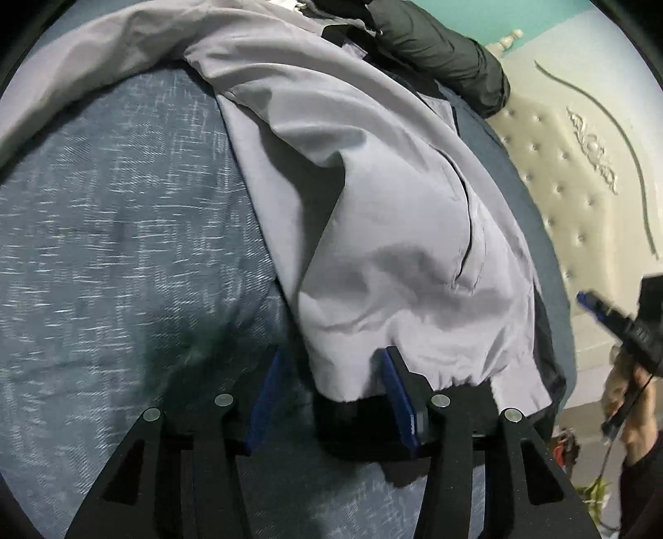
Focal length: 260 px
**Question:** At what distance from the camera does the surface at (424, 438) appear in millimeters?
**Answer:** It's about 61 mm away.

**Question:** In this picture, how far from the camera is the surface at (231, 93) in millimeters?
**Answer:** The surface at (231, 93) sits about 130 mm away.

**Question:** I'd like the distance from the camera to the surface at (433, 270). (Unit: millimeters)
**Answer:** It's about 120 mm away.

